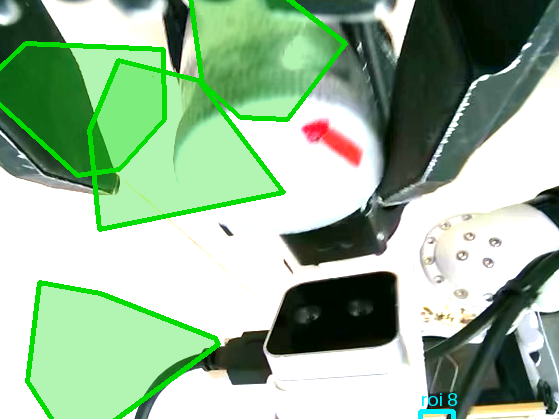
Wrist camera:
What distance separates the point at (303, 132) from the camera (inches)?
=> 3.2 inches
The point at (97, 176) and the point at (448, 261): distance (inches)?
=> 6.8 inches
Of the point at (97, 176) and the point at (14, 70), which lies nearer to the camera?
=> the point at (14, 70)
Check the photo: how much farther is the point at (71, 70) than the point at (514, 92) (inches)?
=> 0.9 inches
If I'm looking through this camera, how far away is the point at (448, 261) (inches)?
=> 8.2 inches
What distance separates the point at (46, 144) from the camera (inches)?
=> 2.9 inches
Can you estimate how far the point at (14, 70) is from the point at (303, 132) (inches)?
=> 2.0 inches
